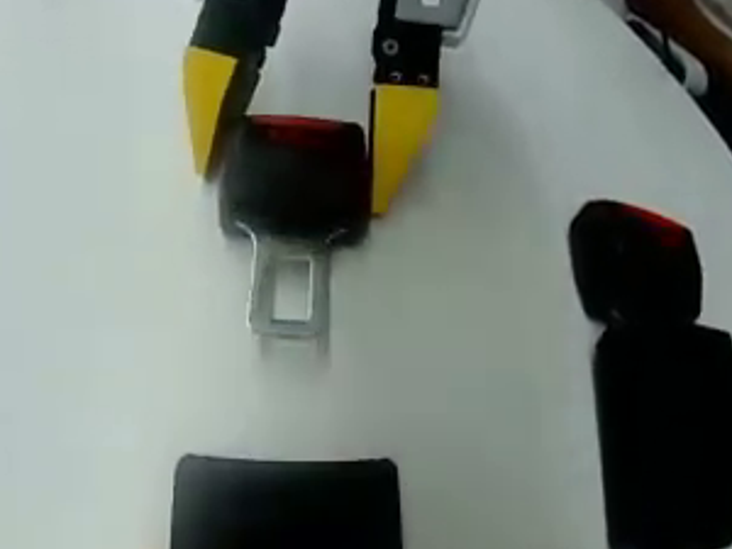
I need to know which is nearer the camera, the surface at (x=62, y=281) or the surface at (x=657, y=93). Format: JSON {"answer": "surface at (x=62, y=281)"}
Quick one: the surface at (x=220, y=142) or the surface at (x=115, y=93), which is farther out from the camera? Format: JSON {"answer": "surface at (x=115, y=93)"}
Distance from camera to the surface at (x=591, y=59) minus distance to the surface at (x=308, y=157): what is it (centimeters)? Format: JSON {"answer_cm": 15.2}
How far from the surface at (x=389, y=79) is the surface at (x=308, y=157) (centimeters)? Format: JSON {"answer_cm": 4.0}
Where along the depth axis is the surface at (x=389, y=79), counting from the camera (centimeters)? Format: JSON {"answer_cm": 17.0}
Estimate the distance that separates the surface at (x=115, y=93) and the surface at (x=657, y=93). Give it in centimeters. Format: JSON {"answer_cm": 35.5}
